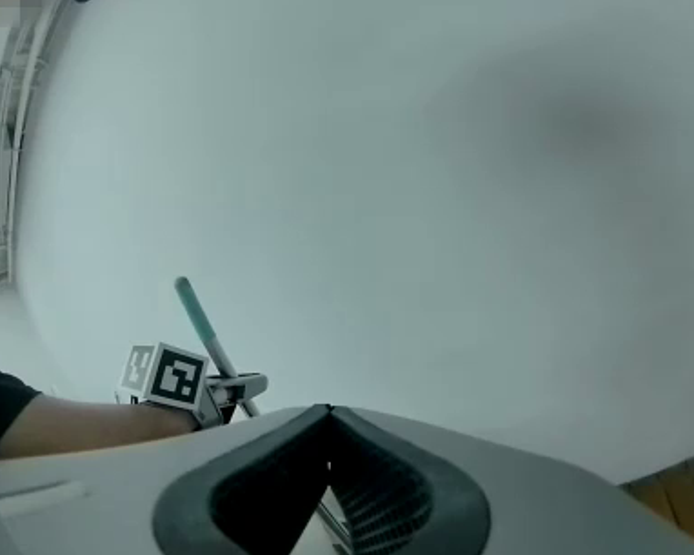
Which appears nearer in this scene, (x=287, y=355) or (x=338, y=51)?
(x=338, y=51)

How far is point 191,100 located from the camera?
1.728 feet

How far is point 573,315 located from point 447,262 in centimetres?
24.1

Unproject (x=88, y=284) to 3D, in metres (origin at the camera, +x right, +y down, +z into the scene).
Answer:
(-1.256, 0.040, 1.026)

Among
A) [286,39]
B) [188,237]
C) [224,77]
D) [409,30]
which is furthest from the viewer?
[188,237]

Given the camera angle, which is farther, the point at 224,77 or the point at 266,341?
the point at 266,341

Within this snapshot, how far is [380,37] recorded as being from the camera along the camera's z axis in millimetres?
368

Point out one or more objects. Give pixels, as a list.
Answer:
- teal grip [200, 321]

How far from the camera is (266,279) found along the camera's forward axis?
0.601 m

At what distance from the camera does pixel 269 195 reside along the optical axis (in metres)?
0.531

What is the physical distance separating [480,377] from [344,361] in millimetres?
283

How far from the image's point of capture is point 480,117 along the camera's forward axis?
0.364 metres

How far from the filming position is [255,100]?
47.7 centimetres

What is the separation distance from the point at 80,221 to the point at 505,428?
1646 millimetres

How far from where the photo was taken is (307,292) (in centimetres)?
57.0

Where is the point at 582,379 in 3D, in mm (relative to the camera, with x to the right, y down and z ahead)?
(445, 192, 416)

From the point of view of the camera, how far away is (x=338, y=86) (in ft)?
1.373

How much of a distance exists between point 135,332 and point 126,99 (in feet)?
2.837
